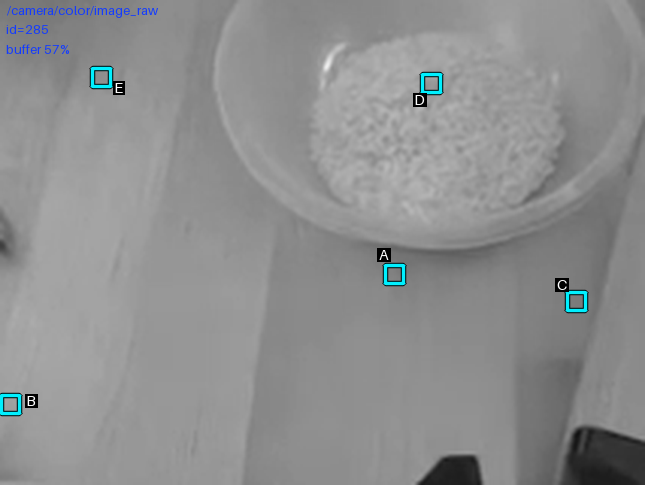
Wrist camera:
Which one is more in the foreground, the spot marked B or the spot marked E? the spot marked B
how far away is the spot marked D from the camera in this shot 403 mm
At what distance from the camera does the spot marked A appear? 370 mm
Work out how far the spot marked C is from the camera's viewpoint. 356 mm
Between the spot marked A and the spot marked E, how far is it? 156 mm
